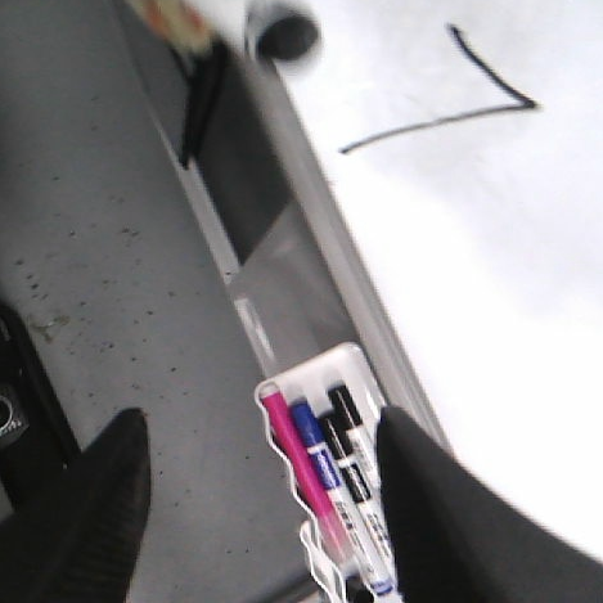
For the marker at [376, 576], what's the left/right correction for the gripper? I need it in inches. Roughly is fine. Answer in JSON. Use signs: + is right.
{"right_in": 3}
how far in front of the tool tip is the marker at [376, 576], along the approach
I need it in inches. Roughly is fine. Answer in JSON.
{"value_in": 9}
